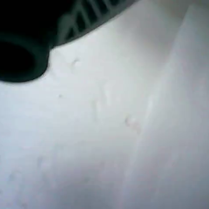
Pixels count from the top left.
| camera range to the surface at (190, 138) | 24.0 centimeters |
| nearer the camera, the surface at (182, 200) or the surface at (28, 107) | The surface at (28, 107) |
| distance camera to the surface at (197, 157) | 24.5 centimeters |
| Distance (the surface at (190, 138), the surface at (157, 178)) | 6.4 centimeters |
